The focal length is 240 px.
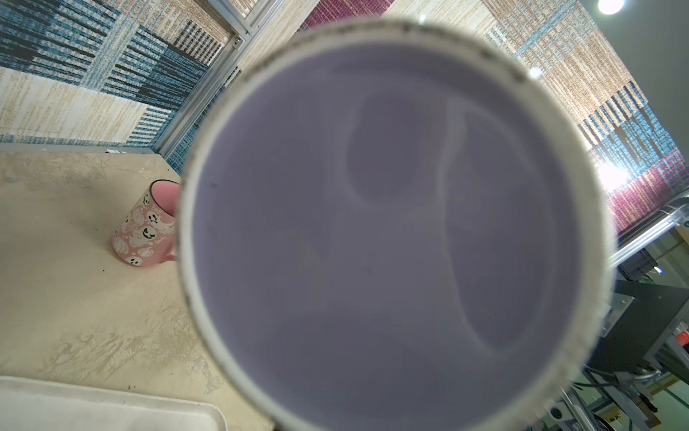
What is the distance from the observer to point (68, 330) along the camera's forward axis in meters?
0.286

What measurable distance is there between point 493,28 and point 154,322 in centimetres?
86.7

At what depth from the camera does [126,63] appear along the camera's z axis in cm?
45.7

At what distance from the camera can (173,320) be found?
385mm

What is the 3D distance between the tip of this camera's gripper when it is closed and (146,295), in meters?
0.414

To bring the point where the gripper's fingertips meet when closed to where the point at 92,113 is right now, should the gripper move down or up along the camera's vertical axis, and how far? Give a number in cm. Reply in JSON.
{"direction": "up", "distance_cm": 22.4}

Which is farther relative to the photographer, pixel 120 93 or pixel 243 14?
pixel 243 14

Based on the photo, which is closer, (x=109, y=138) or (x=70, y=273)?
(x=70, y=273)

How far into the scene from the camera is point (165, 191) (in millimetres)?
408

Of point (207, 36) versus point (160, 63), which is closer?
point (160, 63)

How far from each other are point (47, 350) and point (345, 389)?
383mm

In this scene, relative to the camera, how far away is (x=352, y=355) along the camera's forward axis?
0.070 meters

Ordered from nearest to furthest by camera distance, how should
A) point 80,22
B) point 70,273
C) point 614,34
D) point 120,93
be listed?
point 70,273 → point 80,22 → point 120,93 → point 614,34

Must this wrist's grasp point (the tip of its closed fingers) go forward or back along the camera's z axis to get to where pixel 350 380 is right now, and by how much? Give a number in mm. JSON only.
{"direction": "back", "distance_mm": 27}

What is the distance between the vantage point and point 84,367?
0.904 ft

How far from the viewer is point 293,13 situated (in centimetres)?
60.0

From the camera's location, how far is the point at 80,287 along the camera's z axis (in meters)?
0.322

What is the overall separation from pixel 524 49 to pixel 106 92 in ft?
2.945

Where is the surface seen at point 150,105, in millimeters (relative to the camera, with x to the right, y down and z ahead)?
(-424, -225, 569)

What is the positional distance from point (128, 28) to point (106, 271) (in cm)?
38.5

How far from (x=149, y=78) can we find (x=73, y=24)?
0.529ft

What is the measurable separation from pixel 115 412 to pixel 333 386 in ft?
1.168

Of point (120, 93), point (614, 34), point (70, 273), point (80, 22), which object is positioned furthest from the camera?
point (614, 34)

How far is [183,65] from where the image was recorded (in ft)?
1.834

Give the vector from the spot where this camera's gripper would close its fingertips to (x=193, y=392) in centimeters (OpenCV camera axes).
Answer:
(-19.3, 19.5, 24.8)

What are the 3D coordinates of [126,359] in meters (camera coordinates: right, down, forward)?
(-0.262, 0.183, 0.309)

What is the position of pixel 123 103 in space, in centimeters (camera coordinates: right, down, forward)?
(-43.7, -20.6, 50.9)
